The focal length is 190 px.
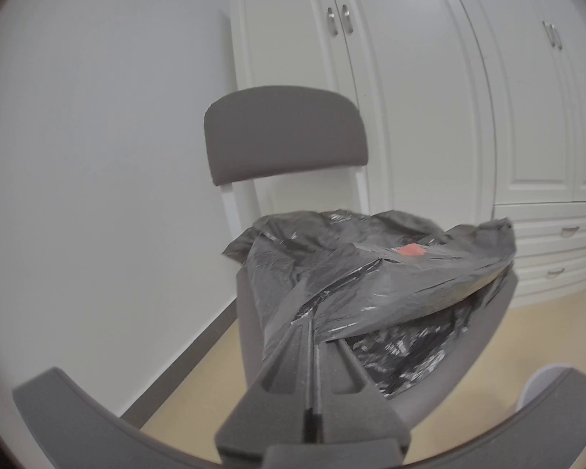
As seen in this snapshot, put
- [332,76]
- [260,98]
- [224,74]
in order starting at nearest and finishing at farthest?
1. [260,98]
2. [332,76]
3. [224,74]

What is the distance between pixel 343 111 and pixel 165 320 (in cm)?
82.5

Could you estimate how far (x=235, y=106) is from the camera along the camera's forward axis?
0.327m

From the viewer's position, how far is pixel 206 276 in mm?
719

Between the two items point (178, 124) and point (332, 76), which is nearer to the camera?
point (332, 76)

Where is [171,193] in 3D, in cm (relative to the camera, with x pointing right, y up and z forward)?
(-41.5, 13.4, 57.3)

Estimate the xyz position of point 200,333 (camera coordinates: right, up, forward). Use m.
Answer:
(-0.370, -0.393, 0.662)

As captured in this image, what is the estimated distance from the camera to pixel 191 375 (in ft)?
1.857

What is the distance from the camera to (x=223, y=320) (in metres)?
0.774

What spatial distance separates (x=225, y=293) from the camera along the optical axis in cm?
81.1

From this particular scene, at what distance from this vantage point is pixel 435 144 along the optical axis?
396mm

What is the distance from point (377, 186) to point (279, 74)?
47.9cm

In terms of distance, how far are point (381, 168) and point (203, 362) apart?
93.4 cm

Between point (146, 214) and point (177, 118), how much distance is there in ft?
1.173

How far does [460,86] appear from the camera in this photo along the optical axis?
0.296 meters

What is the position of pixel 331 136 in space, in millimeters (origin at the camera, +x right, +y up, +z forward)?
(89, 231, 404)

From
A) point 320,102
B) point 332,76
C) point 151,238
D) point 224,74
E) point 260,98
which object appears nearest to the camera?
point 260,98

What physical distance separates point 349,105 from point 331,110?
6.2 cm

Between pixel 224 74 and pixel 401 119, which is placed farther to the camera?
pixel 224 74

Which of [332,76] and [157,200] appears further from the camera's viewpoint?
[157,200]

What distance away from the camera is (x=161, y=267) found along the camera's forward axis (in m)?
0.545

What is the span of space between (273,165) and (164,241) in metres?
0.455

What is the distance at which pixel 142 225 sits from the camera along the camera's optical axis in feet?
1.568
